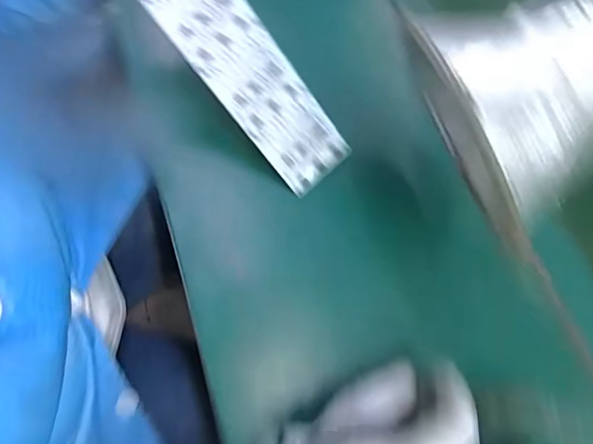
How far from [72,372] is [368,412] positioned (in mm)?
231

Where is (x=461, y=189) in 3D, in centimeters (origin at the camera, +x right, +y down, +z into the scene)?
(15.3, -3.5, 44.9)

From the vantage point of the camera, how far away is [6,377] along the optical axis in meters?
0.228

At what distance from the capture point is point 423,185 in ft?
1.519

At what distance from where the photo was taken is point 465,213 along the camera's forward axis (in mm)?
446

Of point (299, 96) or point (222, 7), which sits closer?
point (222, 7)

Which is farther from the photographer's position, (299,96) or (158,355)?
(158,355)

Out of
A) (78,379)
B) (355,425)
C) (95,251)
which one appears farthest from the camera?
(95,251)

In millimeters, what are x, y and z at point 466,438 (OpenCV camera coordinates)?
(97, 127, 303)

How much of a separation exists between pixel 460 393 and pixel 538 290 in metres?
0.143

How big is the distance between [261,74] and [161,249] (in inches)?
12.25

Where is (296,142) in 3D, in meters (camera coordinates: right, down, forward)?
(-0.003, -0.073, 0.388)

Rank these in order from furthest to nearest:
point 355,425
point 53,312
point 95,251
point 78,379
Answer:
1. point 95,251
2. point 78,379
3. point 355,425
4. point 53,312

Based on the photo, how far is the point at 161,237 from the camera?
569 mm

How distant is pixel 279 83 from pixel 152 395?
34.7 cm

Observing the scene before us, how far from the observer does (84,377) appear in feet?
1.189

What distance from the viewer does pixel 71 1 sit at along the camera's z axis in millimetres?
320

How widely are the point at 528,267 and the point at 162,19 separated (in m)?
0.370

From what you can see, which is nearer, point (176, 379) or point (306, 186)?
point (306, 186)

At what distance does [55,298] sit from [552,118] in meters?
0.340

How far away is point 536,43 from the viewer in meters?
0.274

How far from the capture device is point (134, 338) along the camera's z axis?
0.522 meters

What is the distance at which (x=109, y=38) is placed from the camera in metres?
0.362
